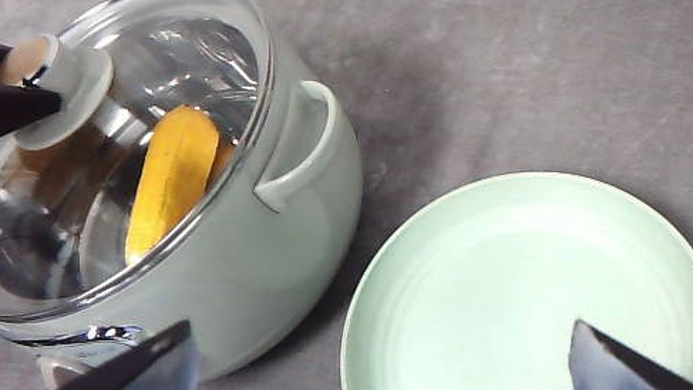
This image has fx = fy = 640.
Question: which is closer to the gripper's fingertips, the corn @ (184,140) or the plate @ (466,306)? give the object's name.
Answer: the plate

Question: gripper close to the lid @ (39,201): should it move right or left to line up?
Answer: left

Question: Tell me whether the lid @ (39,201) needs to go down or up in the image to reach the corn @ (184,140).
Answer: up

